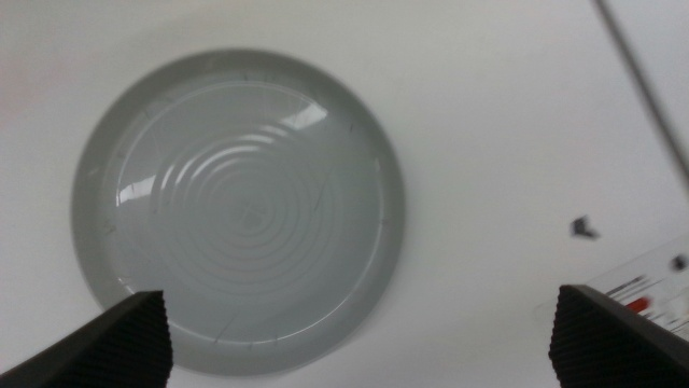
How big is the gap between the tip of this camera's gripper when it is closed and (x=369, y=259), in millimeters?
167

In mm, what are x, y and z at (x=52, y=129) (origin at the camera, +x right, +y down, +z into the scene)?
(-163, -38, 280)

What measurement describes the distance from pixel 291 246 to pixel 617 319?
0.205 metres

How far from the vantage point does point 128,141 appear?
28.1 cm

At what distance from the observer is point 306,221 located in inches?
11.18

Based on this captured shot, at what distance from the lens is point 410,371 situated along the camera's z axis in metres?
0.285

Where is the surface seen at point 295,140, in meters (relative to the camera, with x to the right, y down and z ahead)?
(-0.025, -0.033, 0.286)

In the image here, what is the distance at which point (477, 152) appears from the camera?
0.959ft

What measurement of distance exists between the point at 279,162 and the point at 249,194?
0.084 ft

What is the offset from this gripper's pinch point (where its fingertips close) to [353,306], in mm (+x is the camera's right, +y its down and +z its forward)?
(2, 32, 164)

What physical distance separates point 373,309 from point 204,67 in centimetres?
17.3

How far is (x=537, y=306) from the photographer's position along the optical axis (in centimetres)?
29.1

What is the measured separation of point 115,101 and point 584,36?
28.4 centimetres

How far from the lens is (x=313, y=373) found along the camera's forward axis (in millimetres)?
282

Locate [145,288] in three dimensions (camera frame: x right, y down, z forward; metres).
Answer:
(-0.108, 0.052, 0.277)

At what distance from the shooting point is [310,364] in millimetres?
281

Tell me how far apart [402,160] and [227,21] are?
0.132m

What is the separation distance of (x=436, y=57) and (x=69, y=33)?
0.711 feet

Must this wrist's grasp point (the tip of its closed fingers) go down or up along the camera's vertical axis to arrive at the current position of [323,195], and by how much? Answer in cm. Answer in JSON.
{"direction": "up", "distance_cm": 3.3}

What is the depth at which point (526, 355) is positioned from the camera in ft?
0.949

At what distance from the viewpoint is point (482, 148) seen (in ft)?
0.960

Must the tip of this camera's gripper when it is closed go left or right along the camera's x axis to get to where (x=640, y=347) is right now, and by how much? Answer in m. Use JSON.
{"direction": "right", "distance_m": 0.046}
